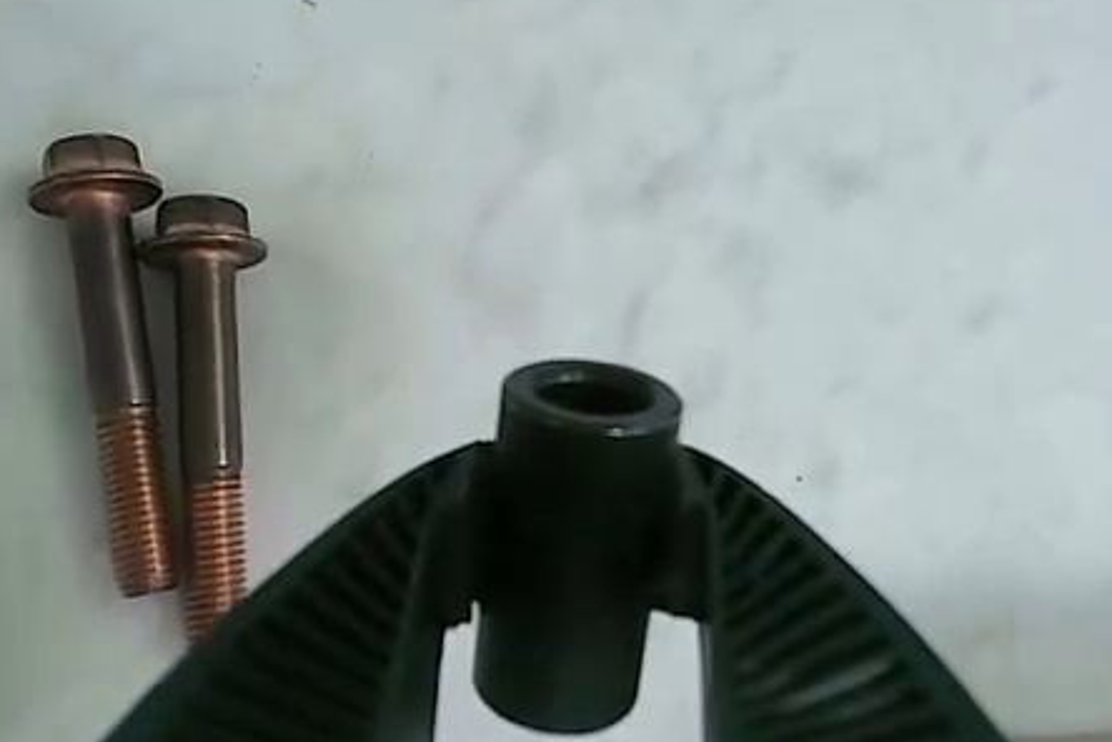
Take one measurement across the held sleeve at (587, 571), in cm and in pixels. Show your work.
Physical size ≈ 4.3 cm
Edge pixels: (584, 733), (593, 363)
Apparent size = √((593 − 584)² + (733 − 363)²) = 370 px
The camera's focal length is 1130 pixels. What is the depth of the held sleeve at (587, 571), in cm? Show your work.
Depth = focal length × physical size / apparent size = 1130 × 4.3 / 370 = 13.1 cm
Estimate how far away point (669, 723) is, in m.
0.21
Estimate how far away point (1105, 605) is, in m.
0.24
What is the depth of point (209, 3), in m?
0.23
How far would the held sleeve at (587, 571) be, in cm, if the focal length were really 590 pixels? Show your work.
Depth = focal length × physical size / apparent size = 590 × 4.3 / 370 = 6.9 cm
